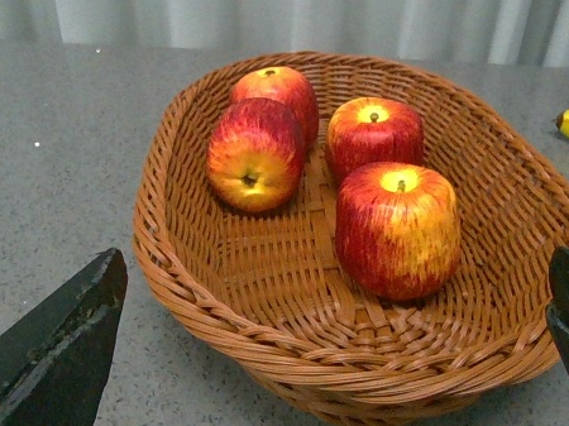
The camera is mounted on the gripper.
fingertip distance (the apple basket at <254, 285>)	19.2 centimetres
